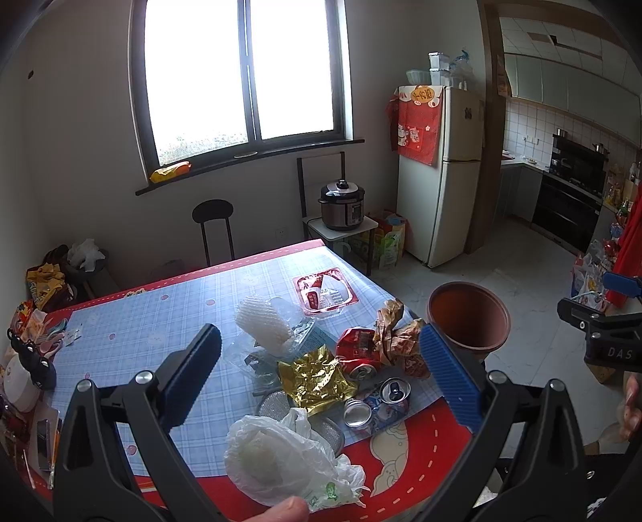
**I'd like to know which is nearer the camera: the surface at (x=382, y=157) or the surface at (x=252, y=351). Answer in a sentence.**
Between the surface at (x=382, y=157) and the surface at (x=252, y=351), the lens is nearest to the surface at (x=252, y=351).

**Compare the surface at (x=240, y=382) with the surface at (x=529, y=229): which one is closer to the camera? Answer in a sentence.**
The surface at (x=240, y=382) and the surface at (x=529, y=229) differ in depth, and the closer of them is the surface at (x=240, y=382).

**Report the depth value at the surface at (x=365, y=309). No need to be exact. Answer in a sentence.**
The camera depth at the surface at (x=365, y=309) is 0.6 meters.

